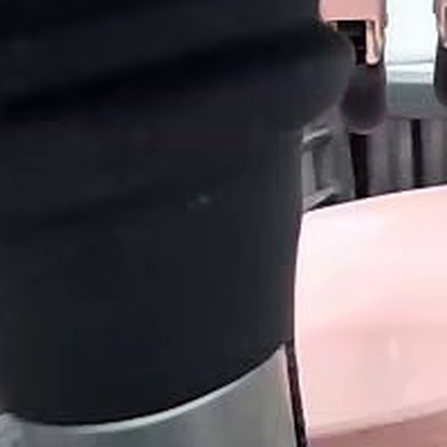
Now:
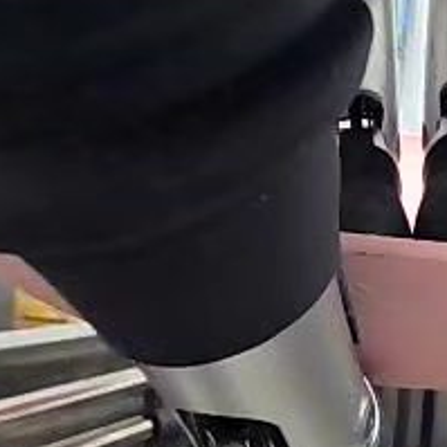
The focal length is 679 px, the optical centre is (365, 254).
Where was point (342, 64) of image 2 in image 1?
on the gripper
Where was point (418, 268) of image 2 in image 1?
moved
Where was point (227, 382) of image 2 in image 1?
on the gripper
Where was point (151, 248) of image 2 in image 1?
on the gripper
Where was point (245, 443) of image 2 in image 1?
on the gripper
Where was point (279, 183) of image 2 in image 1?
on the gripper
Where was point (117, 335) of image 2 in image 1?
on the gripper
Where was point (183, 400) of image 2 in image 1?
on the gripper
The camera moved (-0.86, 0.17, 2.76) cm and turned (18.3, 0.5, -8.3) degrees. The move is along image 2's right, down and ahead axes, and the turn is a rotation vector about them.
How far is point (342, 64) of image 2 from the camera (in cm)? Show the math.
Same point in image 1: it moves with the camera, so can't triangulate
Depth ~ 6.1 cm
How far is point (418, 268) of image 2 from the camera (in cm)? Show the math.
Same point in image 1: it moved, so can't triangulate
Depth ~ 9.2 cm
